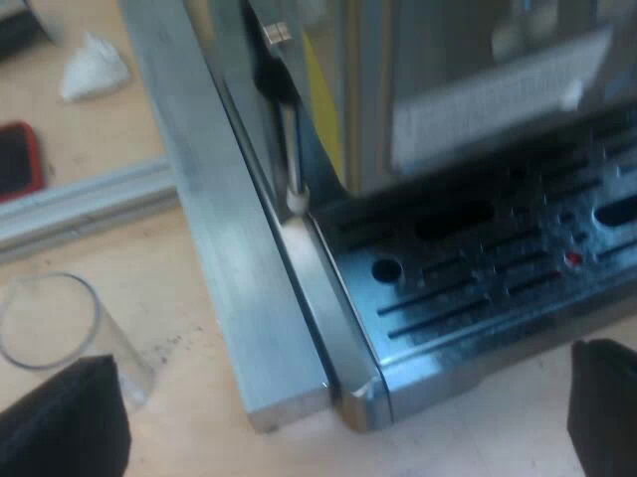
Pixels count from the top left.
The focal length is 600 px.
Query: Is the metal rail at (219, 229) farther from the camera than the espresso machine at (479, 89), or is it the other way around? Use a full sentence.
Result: Comparing the metal rail at (219, 229) with the espresso machine at (479, 89), the object at greater depth is the metal rail.
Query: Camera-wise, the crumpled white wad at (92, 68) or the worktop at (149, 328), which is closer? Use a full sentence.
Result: Weighing the crumpled white wad at (92, 68) against the worktop at (149, 328) for camera distance, the nearer is the worktop.
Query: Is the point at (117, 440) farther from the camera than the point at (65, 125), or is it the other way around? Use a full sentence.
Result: Of the point at (117, 440) and the point at (65, 125), the more distant from the viewpoint is the point at (65, 125).
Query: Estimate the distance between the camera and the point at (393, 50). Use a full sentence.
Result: The estimated depth of the point at (393, 50) from the camera is 158 millimetres.
